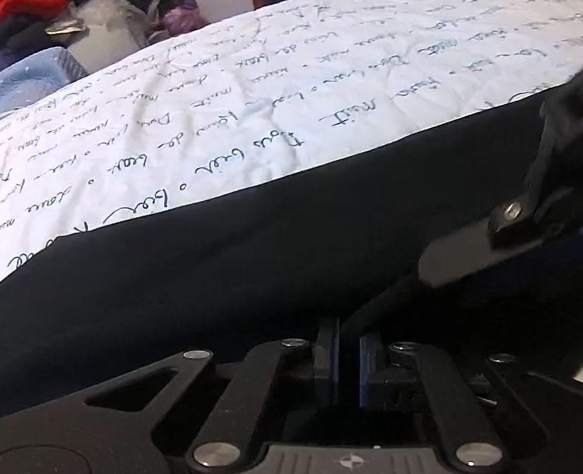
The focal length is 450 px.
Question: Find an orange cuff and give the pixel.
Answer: Not in this picture.

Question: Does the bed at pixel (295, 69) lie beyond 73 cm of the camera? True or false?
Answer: False.

